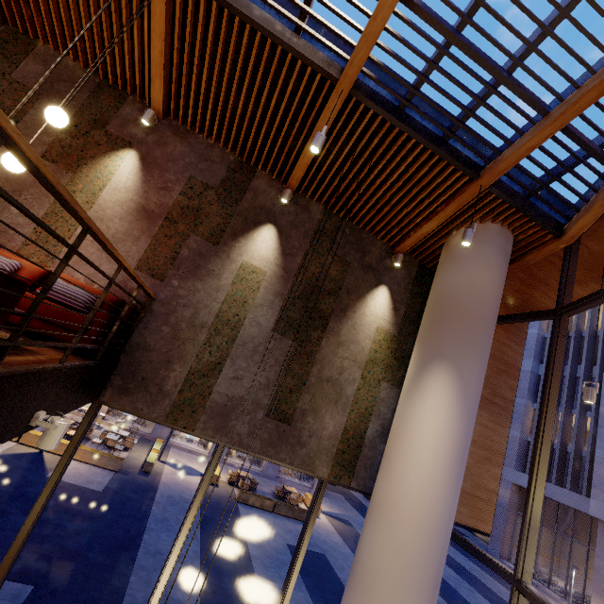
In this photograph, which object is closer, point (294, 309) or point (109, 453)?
point (294, 309)

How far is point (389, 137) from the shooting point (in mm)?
4824

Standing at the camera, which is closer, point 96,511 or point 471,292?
point 471,292

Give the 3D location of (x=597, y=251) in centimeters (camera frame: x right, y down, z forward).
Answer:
(556, -95, 568)

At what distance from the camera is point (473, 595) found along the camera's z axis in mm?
15883

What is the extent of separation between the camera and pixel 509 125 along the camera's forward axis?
4.33 metres

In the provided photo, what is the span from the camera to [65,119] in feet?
10.2

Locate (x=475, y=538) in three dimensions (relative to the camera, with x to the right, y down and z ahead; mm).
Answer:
(16262, 22200, 28359)

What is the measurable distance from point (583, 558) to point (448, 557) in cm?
1467

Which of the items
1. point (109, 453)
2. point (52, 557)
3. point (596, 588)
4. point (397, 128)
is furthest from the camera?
point (596, 588)

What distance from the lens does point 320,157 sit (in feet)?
17.7

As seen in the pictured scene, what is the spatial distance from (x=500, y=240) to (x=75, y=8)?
7.80 m

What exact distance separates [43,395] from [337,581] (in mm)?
14484

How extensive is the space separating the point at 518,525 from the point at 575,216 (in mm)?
31507

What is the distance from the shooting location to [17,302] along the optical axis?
199cm

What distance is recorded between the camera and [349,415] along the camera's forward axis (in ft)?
18.9

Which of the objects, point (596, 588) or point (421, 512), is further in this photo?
point (596, 588)

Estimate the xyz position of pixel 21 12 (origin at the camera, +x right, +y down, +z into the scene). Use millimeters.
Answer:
(-4470, -4606, 4809)

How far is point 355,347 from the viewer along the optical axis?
600cm

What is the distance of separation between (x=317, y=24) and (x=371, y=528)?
7.47 meters

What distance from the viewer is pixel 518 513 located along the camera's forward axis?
83.1 ft

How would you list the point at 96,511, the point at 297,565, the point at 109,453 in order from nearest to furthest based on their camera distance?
1. the point at 297,565
2. the point at 96,511
3. the point at 109,453

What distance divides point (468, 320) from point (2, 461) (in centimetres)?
1587
